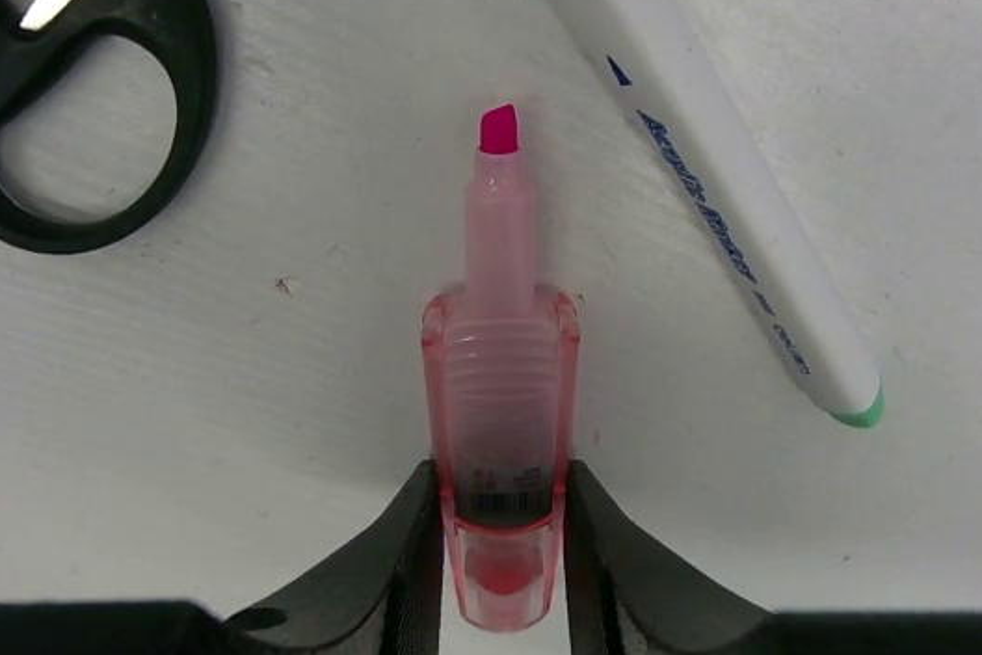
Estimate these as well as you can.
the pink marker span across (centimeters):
2.6
